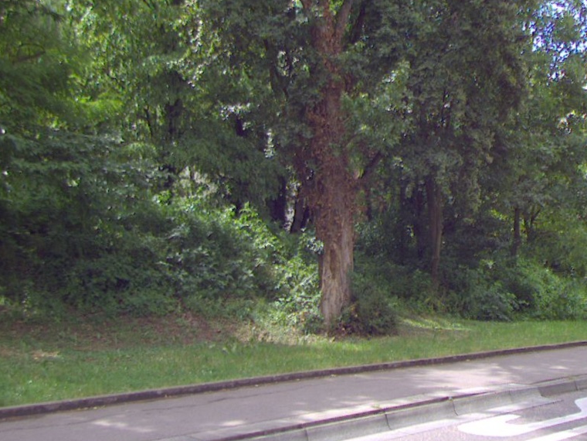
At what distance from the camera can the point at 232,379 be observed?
8.28m

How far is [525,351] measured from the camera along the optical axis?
11.6 meters

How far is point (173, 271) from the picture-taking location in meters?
14.4

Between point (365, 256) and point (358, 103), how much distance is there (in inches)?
339

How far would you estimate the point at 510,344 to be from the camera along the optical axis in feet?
38.8

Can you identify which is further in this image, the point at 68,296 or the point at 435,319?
the point at 435,319

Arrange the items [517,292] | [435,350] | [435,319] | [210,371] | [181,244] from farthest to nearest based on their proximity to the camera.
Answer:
[517,292] → [435,319] → [181,244] → [435,350] → [210,371]

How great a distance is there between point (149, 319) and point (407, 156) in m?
5.35

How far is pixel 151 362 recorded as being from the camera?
954 centimetres

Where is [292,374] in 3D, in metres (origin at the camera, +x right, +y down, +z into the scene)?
(-0.01, 1.71, 8.81)

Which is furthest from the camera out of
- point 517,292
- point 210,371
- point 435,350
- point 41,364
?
point 517,292

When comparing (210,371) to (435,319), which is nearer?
(210,371)

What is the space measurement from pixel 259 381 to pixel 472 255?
1419 cm

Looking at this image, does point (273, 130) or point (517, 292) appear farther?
point (517, 292)

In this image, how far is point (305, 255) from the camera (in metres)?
17.8

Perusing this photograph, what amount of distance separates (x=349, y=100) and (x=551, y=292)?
11.7m

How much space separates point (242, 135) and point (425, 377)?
624 inches

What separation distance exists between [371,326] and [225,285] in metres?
2.96

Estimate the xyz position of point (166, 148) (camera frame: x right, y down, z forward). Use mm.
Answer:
(-3369, -1826, 20484)

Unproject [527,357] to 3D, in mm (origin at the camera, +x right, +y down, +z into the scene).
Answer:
(3364, 1893, 10910)

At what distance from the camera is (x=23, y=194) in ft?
52.3

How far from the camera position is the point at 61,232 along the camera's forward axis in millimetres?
13958

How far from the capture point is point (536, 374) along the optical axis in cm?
928
